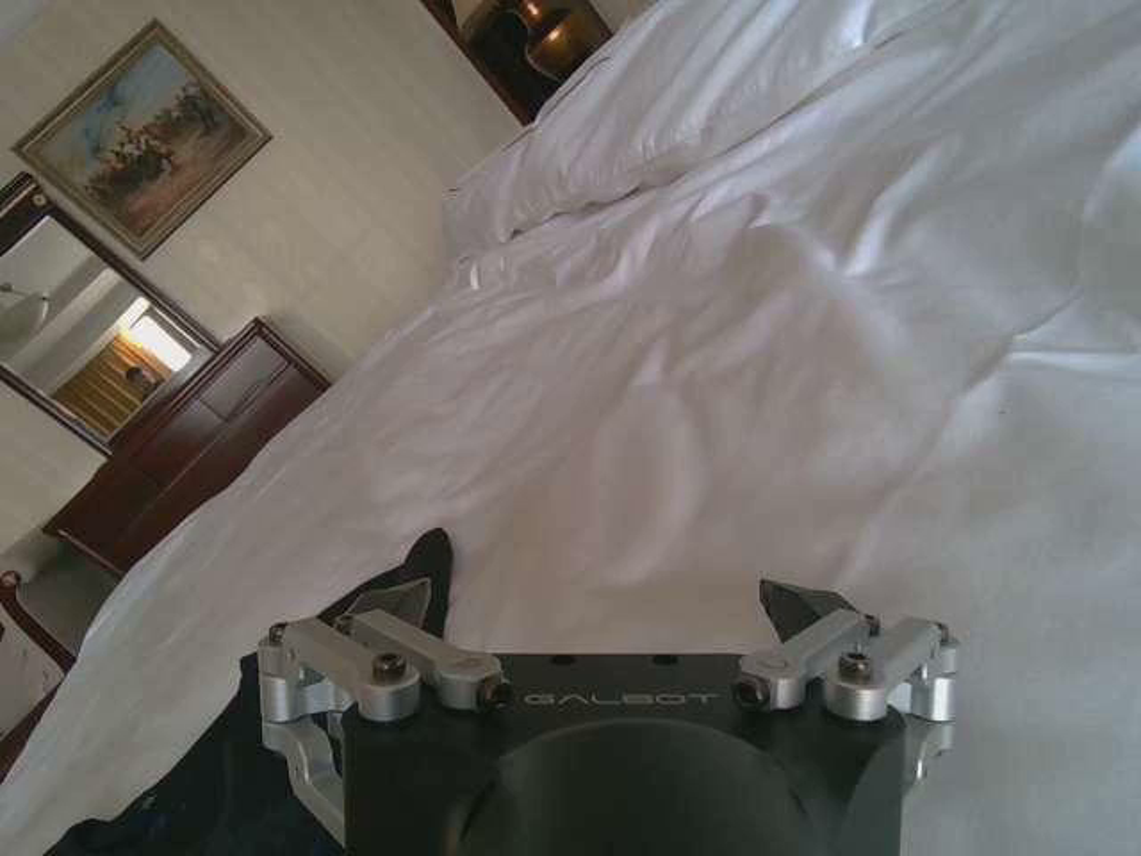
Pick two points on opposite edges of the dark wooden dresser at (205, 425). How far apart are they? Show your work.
Actual size ≈ 112.5 cm
Edges: (80, 548), (288, 345)
Size in pixels = sqrt((288 - 80)^2 + (548 - 345)^2) = 291 px
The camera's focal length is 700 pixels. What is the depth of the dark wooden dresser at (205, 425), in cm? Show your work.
Depth = focal length * actual size / size in pixels = 700 * 112.5 / 291 = 270.6 cm
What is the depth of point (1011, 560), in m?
0.173
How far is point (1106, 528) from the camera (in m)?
0.162
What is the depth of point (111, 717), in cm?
67.0
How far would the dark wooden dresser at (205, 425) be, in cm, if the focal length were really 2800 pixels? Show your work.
Depth = focal length * actual size / size in pixels = 2800 * 112.5 / 291 = 1082.5 cm
